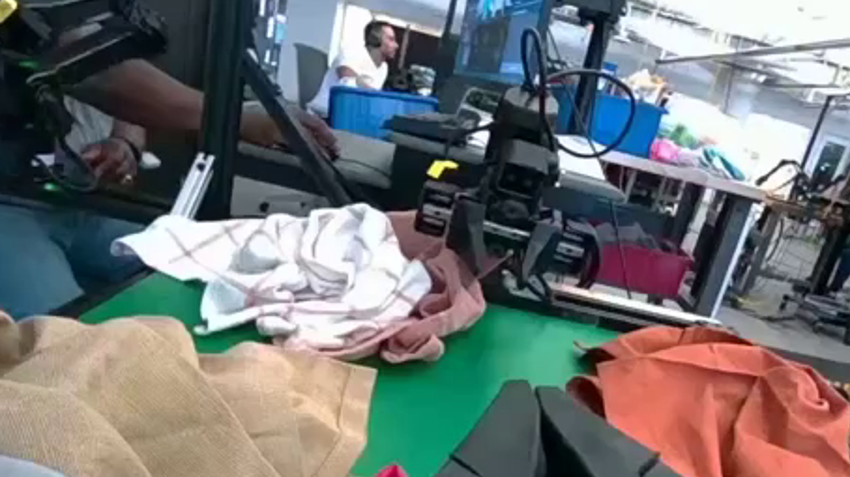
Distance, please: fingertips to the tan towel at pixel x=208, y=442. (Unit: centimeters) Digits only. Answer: 15.3
